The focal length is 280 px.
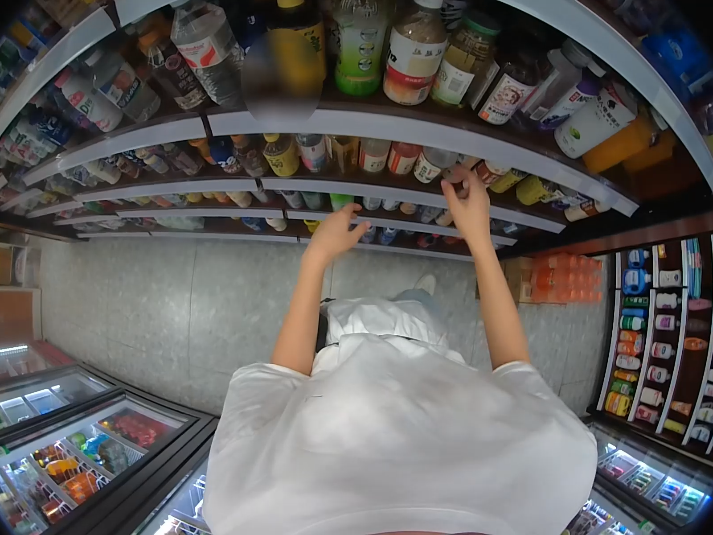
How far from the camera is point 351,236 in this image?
1.485 ft

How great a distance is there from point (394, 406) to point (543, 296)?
3.320ft

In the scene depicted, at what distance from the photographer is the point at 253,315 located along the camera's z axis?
1.40m

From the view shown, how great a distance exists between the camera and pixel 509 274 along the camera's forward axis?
3.461ft

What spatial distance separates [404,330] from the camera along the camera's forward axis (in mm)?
436

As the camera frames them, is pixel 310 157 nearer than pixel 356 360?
No

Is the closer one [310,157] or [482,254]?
[482,254]

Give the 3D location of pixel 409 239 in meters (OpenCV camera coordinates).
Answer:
(0.246, -0.128, 1.257)

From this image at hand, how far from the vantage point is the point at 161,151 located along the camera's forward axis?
48.8 cm

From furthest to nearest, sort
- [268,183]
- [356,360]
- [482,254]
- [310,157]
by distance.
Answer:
1. [268,183]
2. [310,157]
3. [482,254]
4. [356,360]

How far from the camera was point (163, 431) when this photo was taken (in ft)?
3.44

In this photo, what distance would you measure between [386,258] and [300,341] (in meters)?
1.07

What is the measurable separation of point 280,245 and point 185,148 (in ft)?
2.98

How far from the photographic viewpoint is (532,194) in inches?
22.81

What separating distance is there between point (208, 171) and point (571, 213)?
1.05 metres

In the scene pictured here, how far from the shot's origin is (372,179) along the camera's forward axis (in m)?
0.65

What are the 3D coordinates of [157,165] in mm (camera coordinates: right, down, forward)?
(-561, -297, 590)

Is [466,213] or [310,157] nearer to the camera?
[466,213]

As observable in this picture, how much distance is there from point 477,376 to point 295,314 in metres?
0.27

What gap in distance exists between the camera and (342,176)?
2.114ft

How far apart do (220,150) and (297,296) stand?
397 mm

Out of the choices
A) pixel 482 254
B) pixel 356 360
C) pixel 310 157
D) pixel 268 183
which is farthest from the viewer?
pixel 268 183

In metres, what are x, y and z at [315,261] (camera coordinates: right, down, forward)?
(-0.062, -0.009, 0.411)
